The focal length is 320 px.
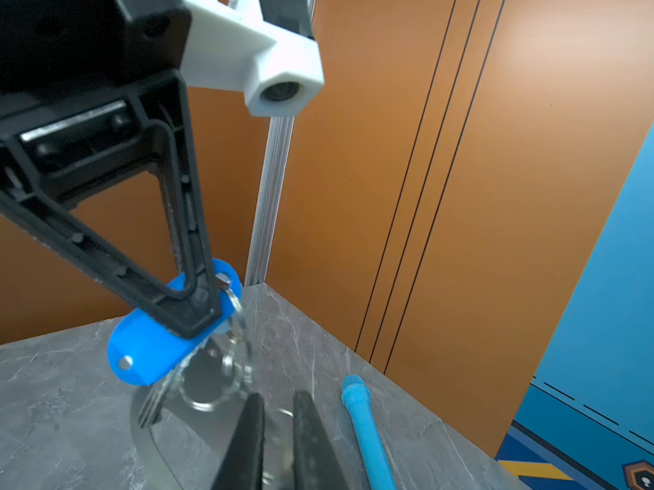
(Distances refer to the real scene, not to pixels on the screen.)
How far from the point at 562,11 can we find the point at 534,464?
2.009ft

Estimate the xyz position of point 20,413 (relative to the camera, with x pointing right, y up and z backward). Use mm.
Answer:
(-416, -216, -383)

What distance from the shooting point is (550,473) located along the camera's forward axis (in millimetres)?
542

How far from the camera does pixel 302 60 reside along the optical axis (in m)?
0.14

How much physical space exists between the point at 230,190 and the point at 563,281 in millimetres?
639

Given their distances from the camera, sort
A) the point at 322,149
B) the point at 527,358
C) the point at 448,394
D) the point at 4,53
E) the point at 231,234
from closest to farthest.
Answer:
the point at 4,53, the point at 527,358, the point at 448,394, the point at 322,149, the point at 231,234

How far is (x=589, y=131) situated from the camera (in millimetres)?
473

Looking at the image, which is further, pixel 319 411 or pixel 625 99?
pixel 319 411

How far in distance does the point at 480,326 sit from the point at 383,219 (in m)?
0.24

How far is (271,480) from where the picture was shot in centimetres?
39.8

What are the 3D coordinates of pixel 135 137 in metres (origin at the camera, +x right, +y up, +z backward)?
(-0.061, 0.032, -0.092)

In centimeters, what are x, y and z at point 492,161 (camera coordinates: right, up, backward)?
(25.3, 12.5, -54.1)

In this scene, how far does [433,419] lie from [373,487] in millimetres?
218

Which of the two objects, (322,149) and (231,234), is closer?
(322,149)

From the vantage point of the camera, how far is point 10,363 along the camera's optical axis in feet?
1.44

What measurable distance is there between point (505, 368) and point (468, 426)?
0.12 metres

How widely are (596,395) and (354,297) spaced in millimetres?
383

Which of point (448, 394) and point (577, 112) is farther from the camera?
point (448, 394)

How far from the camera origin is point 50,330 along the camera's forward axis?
1.774 ft

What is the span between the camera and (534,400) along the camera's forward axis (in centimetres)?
54.5

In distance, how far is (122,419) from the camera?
1.396ft

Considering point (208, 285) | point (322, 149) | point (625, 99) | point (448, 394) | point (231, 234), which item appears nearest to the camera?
point (208, 285)

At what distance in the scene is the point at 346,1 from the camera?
2.180 feet
